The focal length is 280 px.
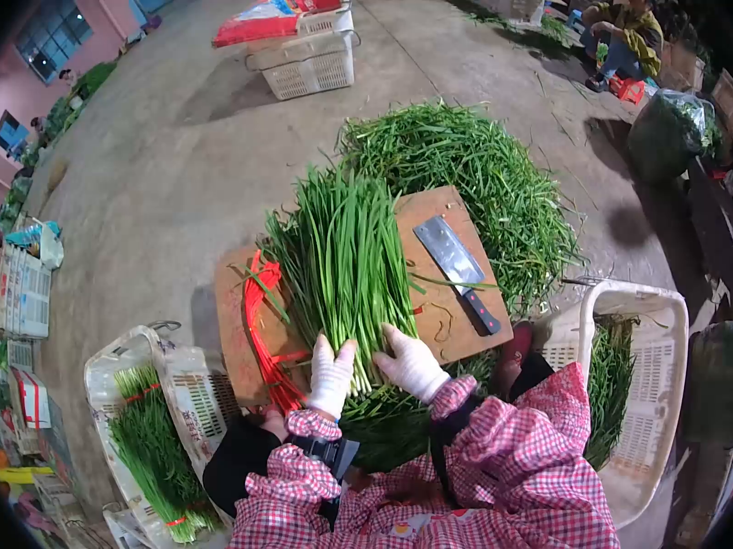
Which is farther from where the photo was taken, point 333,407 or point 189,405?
point 189,405

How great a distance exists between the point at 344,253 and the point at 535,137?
108.9 cm

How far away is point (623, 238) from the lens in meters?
0.801

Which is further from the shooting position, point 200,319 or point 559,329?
point 200,319

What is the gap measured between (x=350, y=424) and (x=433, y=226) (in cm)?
56.3

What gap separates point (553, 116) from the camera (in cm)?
100.6

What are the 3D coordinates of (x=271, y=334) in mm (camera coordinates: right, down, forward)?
(-203, 129, 569)

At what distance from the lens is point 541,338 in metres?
0.685

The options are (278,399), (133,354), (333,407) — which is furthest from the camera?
(133,354)

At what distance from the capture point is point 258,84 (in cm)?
121.4

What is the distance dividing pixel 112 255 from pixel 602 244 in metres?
2.083

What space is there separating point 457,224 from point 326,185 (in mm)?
292

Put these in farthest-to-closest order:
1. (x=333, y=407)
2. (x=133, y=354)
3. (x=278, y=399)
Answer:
1. (x=133, y=354)
2. (x=278, y=399)
3. (x=333, y=407)

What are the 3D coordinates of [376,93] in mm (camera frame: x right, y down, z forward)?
(45, -851, 1134)

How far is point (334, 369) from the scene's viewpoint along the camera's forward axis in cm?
39.2

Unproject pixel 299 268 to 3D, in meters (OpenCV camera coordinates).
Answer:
(-0.130, -0.012, 0.545)

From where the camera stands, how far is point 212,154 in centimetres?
112.8

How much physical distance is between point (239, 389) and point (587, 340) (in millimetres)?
734

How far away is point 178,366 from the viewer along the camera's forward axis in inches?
25.66

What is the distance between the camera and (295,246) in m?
0.575

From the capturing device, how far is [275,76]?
1.002 metres

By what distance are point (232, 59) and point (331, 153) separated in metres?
1.440
